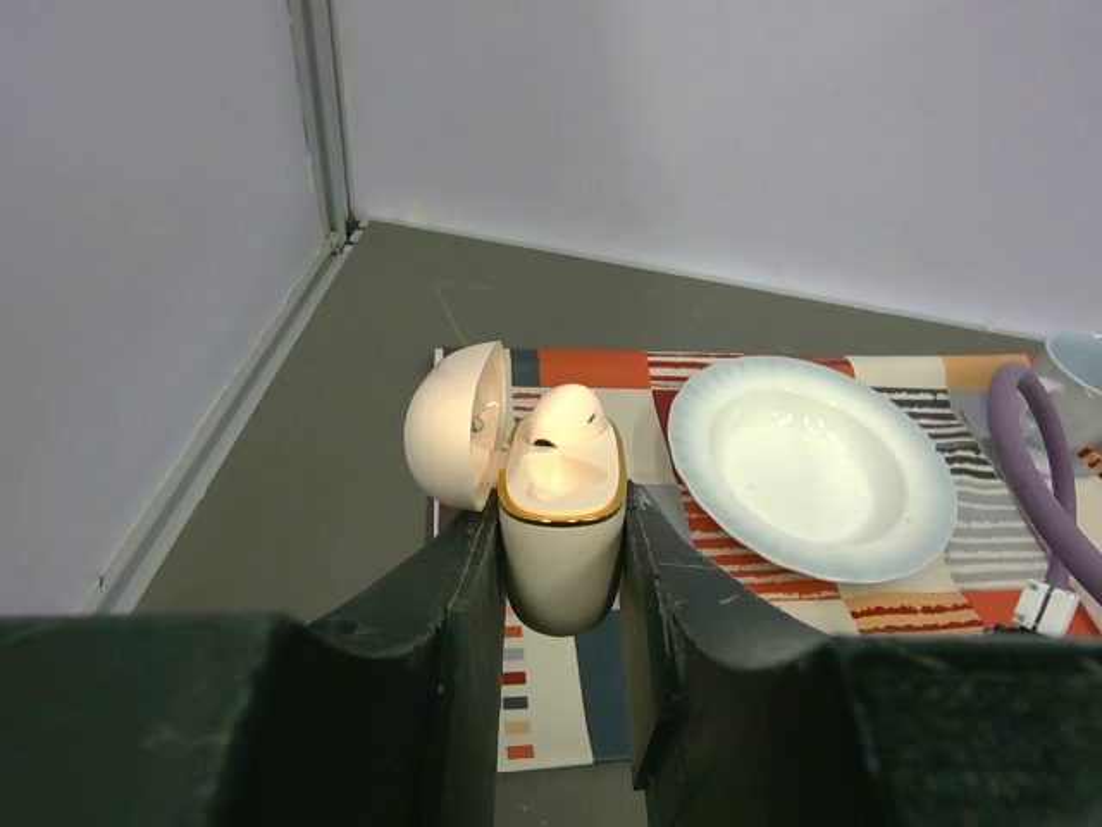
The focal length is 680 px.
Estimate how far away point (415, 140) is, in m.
0.659
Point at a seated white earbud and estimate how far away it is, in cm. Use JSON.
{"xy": [569, 417], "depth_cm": 13.6}
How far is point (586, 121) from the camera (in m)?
0.629
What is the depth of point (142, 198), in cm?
41.7
